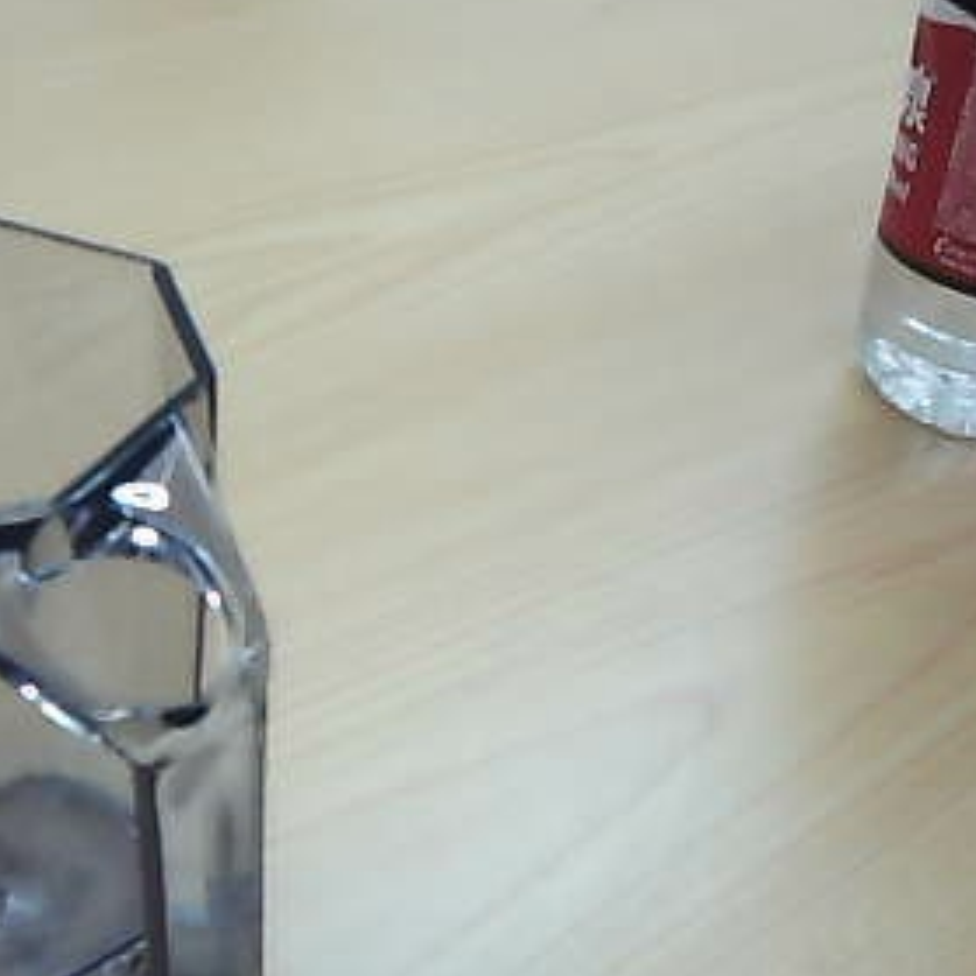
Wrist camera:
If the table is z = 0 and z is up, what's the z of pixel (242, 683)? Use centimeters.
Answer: 9.1
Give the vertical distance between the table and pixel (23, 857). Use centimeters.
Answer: 4.8
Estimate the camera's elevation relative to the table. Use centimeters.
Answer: 20.2
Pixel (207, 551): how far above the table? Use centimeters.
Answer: 9.7
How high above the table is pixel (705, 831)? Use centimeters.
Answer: 0.0
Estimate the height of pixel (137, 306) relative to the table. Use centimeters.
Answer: 9.9
